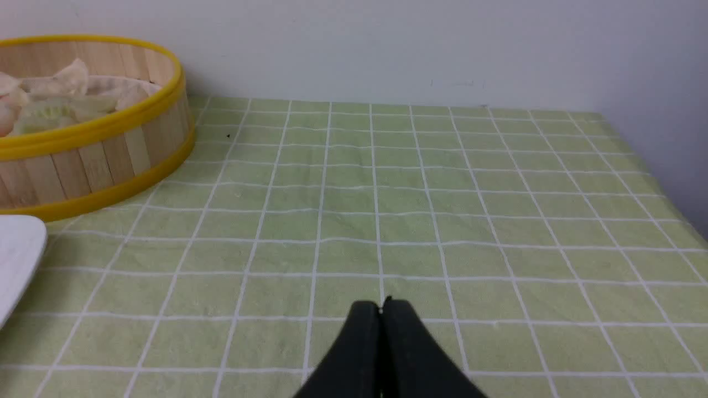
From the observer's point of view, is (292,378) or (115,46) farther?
(115,46)

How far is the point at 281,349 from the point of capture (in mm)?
303

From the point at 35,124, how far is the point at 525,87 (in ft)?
1.685

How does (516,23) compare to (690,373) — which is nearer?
(690,373)

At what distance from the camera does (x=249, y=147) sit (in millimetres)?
513

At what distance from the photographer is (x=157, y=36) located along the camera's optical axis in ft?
1.871

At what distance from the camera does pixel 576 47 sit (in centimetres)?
57.8

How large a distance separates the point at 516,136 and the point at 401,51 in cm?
16.4

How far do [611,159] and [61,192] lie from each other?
1.686 feet

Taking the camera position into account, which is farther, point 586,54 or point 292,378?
point 586,54

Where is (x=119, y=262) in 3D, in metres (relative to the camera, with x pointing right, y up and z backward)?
(-0.176, -0.039, -0.361)

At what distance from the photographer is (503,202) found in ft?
1.480

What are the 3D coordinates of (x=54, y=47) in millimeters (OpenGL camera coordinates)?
(-333, 173, -541)

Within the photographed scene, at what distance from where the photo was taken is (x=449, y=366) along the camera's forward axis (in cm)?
8.4

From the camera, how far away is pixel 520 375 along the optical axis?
0.296 meters

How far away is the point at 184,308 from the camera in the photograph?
0.328 metres

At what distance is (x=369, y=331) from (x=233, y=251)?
11.69 inches

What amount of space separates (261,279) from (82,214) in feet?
0.556

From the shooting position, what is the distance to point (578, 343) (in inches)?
12.56

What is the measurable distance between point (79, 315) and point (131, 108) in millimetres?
171

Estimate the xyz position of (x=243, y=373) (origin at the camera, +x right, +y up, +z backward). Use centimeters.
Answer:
(-6.9, -9.5, -28.8)
